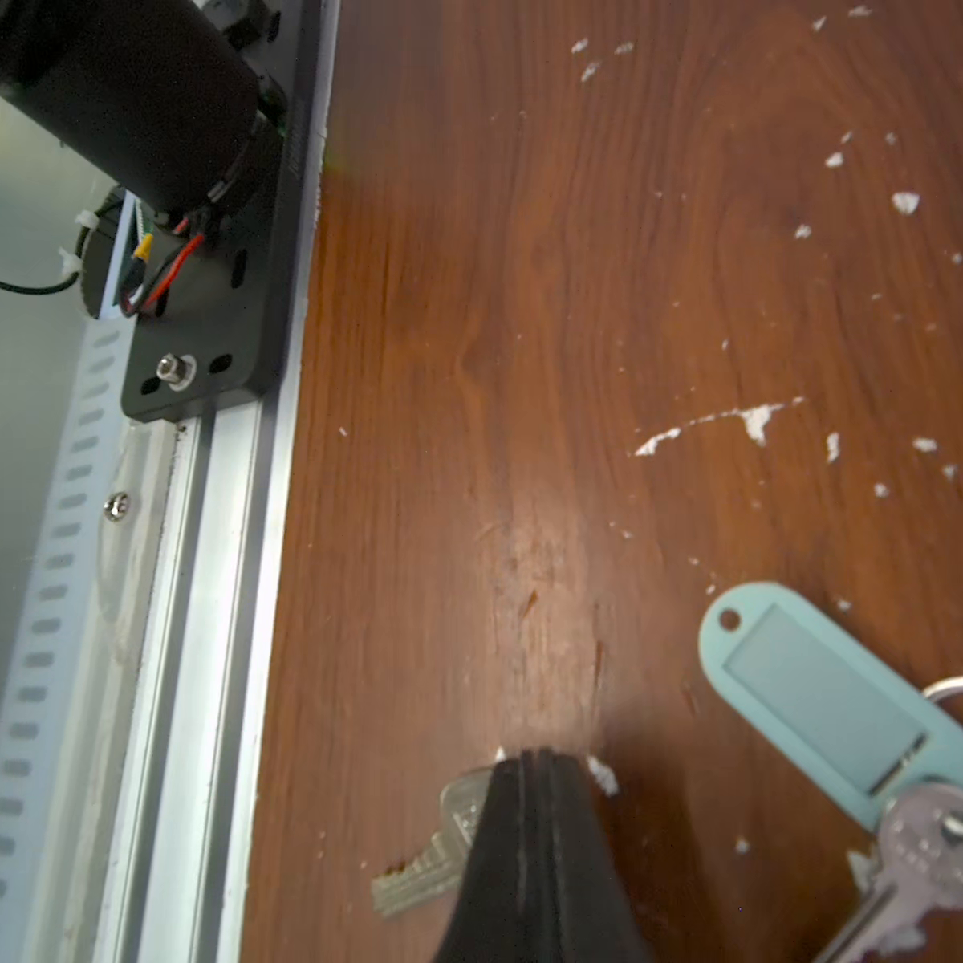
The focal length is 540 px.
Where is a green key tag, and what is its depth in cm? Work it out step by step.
Pixel: (854, 724)
Opposite edges: (795, 763), (880, 662)
Apparent size = √((880 - 795)² + (763 - 662)²) = 132 px
True size ≈ 2.3 cm
Distance from the camera = focal length · true size / apparent size = 540 · 2.3 / 132 = 9.4 cm
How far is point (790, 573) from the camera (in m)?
0.105
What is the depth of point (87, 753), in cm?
17.2
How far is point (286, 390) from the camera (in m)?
0.178
